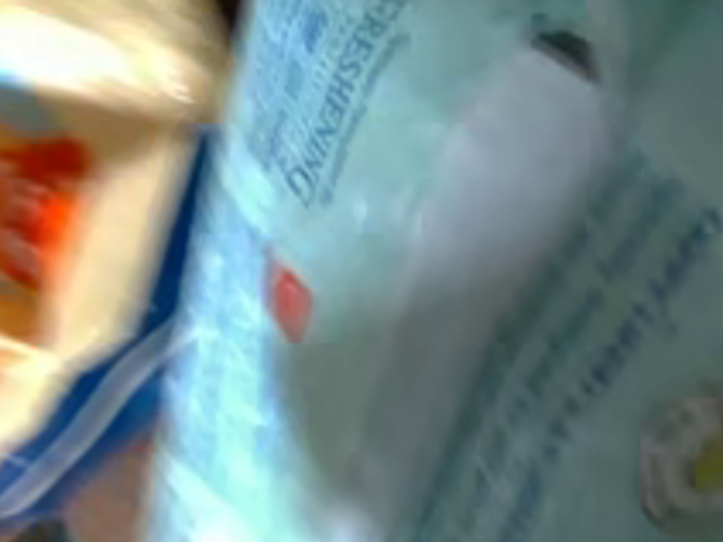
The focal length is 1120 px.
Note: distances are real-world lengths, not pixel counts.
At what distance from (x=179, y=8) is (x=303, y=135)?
41 millimetres

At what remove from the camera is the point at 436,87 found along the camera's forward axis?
0.087m

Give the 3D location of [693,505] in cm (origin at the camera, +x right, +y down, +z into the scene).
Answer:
(2.4, 1.7, 8.3)

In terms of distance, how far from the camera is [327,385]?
0.332ft

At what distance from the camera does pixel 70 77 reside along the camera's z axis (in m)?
0.129

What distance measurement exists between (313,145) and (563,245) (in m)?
0.026

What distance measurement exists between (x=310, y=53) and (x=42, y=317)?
0.051 metres

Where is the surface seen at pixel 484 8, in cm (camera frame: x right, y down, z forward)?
(0.9, -2.0, 8.5)

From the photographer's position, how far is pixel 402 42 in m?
0.089

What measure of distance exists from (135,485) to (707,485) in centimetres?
11.6

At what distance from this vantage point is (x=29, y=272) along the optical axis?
127 mm

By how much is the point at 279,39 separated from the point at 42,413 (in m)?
0.065

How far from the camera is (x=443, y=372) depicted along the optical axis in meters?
0.092

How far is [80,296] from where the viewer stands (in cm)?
12.8

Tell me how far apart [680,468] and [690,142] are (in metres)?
0.024

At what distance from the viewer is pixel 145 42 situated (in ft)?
0.423

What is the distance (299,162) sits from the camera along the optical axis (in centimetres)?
9.9

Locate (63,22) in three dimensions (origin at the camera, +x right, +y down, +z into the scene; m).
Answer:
(-0.035, -0.029, 0.129)
